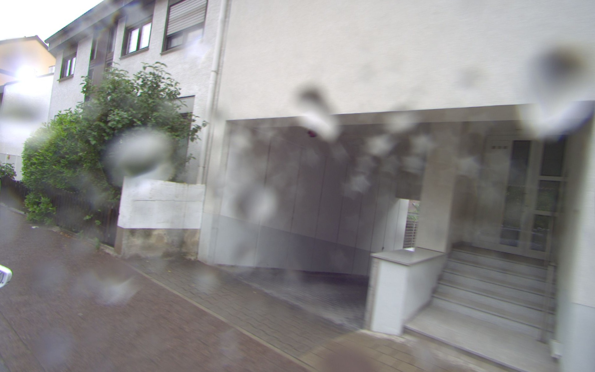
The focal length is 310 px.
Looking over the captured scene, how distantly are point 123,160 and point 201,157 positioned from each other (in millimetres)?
1417

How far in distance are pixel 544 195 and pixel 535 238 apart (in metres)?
0.83

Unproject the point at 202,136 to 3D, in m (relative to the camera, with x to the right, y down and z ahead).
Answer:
(-2.06, -1.18, 6.55)

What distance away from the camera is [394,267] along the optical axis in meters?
14.2

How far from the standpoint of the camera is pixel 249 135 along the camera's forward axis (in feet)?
21.7

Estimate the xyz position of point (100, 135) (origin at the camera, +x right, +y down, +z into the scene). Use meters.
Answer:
(-3.51, -1.01, 5.42)

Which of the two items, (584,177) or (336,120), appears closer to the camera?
(584,177)

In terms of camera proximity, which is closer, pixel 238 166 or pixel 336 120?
pixel 336 120

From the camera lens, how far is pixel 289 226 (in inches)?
315

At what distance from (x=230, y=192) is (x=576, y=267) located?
5.41m

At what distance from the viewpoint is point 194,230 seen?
6.12m

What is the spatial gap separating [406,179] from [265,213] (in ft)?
28.5

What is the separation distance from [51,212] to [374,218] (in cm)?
1013

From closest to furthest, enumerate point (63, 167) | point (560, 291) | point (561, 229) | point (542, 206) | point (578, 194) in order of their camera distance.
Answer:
1. point (578, 194)
2. point (560, 291)
3. point (561, 229)
4. point (542, 206)
5. point (63, 167)

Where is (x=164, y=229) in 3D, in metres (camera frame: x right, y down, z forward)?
(-2.46, 0.61, 5.59)

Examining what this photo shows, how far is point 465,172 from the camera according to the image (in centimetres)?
585

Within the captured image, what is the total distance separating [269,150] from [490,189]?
16.0 ft

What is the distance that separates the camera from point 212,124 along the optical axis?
635 centimetres

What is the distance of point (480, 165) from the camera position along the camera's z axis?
648cm

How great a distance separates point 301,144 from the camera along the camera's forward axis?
7.78 metres

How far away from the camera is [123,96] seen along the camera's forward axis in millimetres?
5313

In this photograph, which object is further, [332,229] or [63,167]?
[332,229]

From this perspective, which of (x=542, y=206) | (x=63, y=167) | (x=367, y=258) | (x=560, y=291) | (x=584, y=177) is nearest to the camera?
(x=584, y=177)
